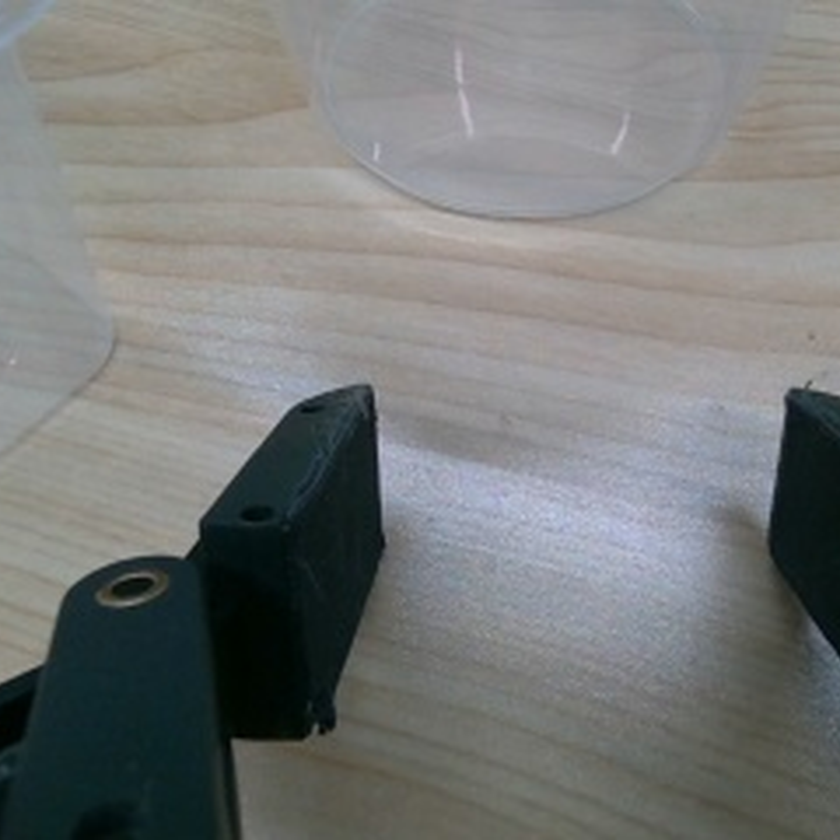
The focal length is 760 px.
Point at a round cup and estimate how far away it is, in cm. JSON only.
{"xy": [526, 110], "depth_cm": 15.2}
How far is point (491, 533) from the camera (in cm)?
10.9
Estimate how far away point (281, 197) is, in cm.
14.0
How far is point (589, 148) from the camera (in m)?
0.147
